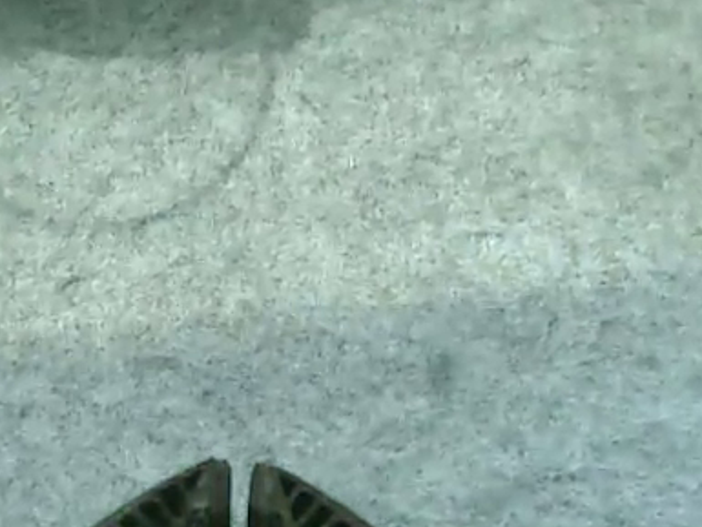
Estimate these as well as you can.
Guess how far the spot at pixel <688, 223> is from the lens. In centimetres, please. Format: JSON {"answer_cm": 22.1}
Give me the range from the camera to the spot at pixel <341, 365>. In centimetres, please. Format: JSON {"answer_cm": 20.7}
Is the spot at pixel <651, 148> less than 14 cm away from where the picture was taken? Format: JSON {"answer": false}
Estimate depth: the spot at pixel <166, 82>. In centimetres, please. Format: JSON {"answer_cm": 25.1}
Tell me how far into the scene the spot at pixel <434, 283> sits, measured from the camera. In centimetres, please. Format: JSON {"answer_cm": 21.6}
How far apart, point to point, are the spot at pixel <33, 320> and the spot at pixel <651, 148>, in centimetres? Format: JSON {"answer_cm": 17.3}
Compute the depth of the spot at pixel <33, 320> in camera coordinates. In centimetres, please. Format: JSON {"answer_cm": 21.8}
